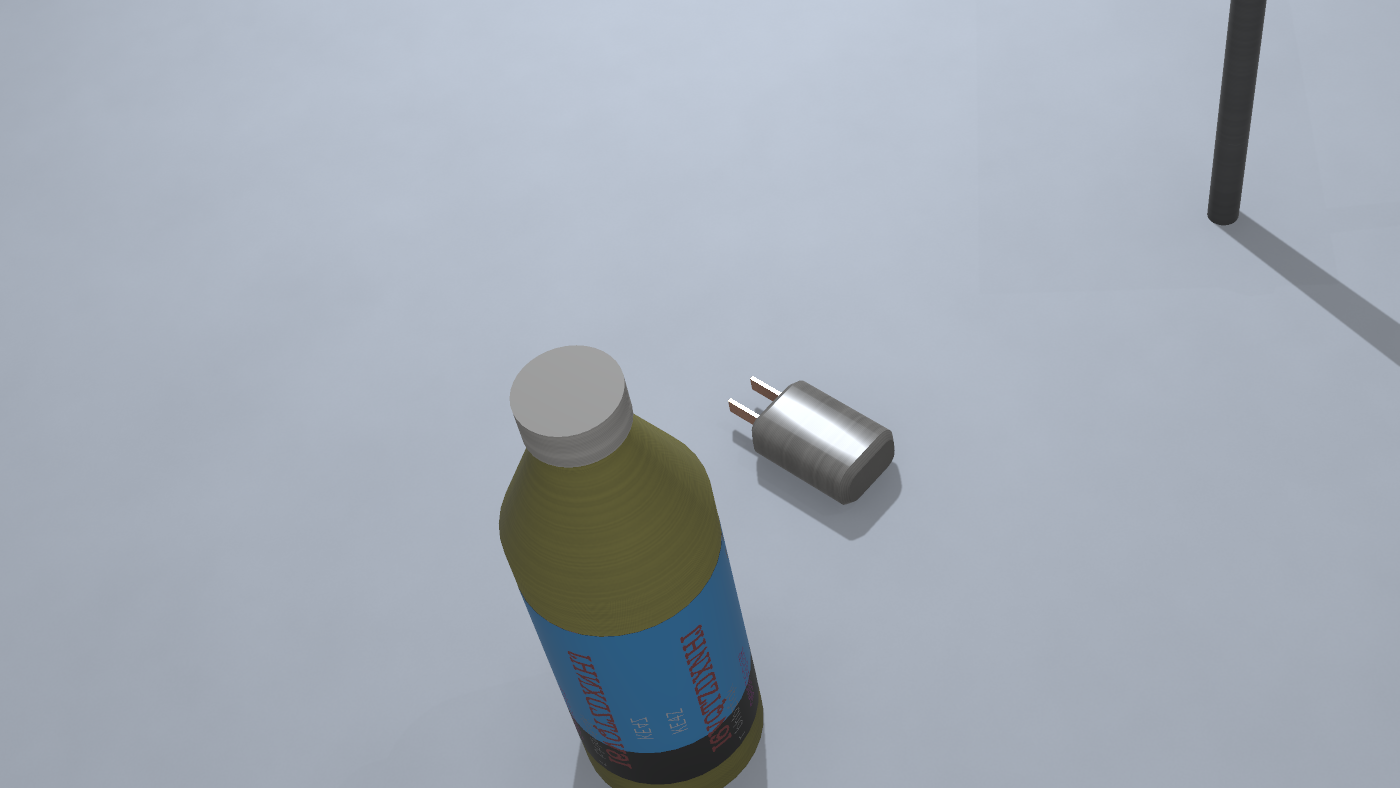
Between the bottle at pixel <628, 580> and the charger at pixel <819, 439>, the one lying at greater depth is the charger.
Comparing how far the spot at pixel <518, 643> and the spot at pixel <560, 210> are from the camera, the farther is the spot at pixel <560, 210>.
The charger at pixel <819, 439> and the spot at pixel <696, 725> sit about 0.132 metres from each other.
